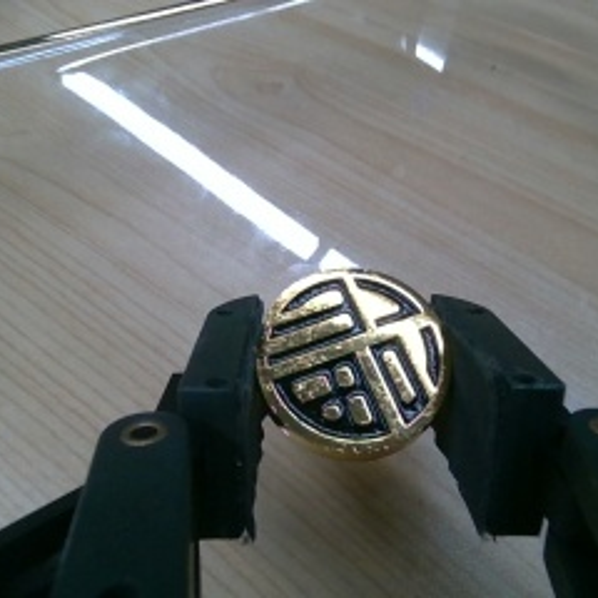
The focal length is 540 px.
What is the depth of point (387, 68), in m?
0.191
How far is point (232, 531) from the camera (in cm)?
7.2
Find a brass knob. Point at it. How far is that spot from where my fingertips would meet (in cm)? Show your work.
Where the fingertips would meet: at (340, 330), depth ~ 11.2 cm
Brass knob: at (352, 362), depth ~ 8.1 cm
Ahead = object depth - fingertip depth = 8.1 - 11.2 = -3.1 cm
Right of the fingertips ~ -0.1 cm
Down from the fingertips ~ 0.3 cm
Distance = sqrt(ahead**2 + right**2 + down**2) = sqrt((-3.1)**2 + (-0.1)**2 + 0.3**2) = 3.1 cm
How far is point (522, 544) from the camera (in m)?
0.114
